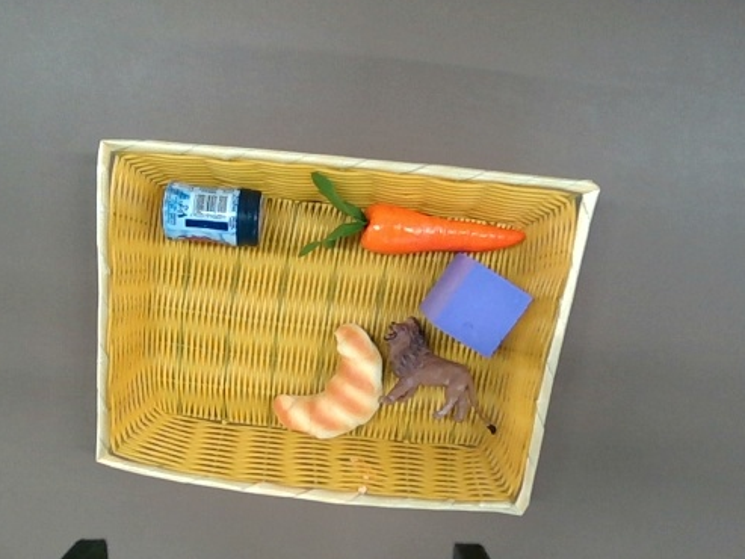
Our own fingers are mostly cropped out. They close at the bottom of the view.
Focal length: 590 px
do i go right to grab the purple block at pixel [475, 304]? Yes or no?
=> Yes
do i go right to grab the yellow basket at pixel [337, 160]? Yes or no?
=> Yes
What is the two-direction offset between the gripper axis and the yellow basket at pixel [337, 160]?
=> Right by 2.3 cm, then up by 16.4 cm
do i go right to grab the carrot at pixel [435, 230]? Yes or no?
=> Yes
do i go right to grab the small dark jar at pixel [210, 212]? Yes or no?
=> No
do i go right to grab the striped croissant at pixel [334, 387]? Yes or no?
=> Yes
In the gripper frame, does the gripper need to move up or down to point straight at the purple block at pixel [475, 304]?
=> Up
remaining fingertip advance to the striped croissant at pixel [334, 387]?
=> 36.5 cm
